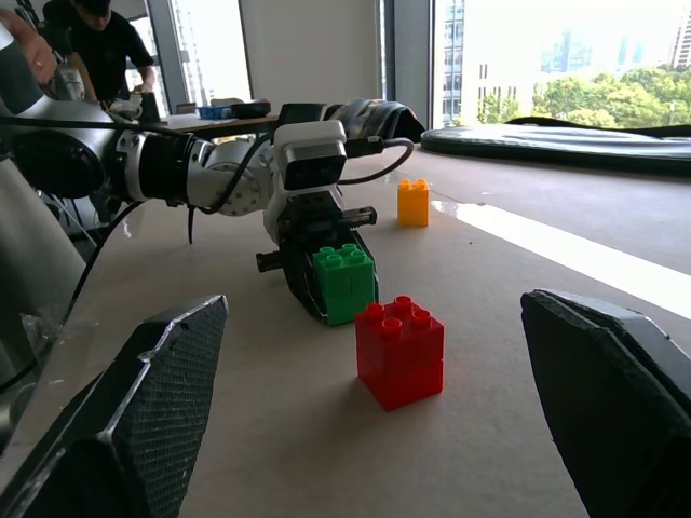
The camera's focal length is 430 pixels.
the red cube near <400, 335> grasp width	40 millimetres
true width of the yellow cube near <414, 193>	31 millimetres
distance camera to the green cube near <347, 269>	254 millimetres
